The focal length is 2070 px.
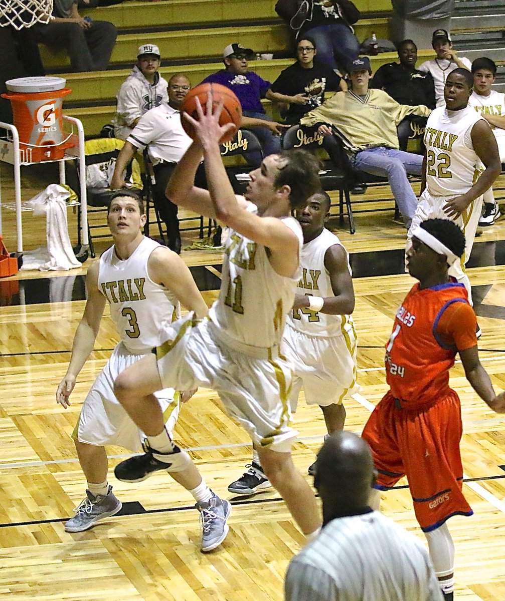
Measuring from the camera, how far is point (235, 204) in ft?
22.2

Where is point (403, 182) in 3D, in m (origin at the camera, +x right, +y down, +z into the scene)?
(1.40, -1.09, 19.14)

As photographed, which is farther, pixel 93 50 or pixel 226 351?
pixel 93 50

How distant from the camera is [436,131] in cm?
1372

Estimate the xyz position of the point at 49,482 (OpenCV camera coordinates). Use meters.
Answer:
(-0.97, 0.87, 9.95)

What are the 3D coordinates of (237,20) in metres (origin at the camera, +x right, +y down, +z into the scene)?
(-0.18, -3.45, 25.48)

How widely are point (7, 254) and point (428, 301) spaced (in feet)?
35.6

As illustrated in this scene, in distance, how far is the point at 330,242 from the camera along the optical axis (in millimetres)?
9352

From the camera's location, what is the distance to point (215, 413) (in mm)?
11625

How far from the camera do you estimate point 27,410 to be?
1174 centimetres

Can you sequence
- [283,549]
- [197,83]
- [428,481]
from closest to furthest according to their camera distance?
[428,481] → [283,549] → [197,83]

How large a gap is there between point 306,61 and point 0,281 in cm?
517

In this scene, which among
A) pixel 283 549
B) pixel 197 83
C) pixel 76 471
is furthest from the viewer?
pixel 197 83

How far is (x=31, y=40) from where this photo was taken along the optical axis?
2323cm

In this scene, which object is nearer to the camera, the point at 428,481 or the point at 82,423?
the point at 428,481

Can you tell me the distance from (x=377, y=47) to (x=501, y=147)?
4.06 meters

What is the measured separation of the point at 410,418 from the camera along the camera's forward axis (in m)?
7.20

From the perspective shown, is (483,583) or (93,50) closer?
(483,583)

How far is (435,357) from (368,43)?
1671cm

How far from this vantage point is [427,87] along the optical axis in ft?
72.3

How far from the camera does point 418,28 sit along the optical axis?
25141 mm

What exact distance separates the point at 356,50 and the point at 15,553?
15177mm

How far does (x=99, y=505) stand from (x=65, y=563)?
24.1 inches
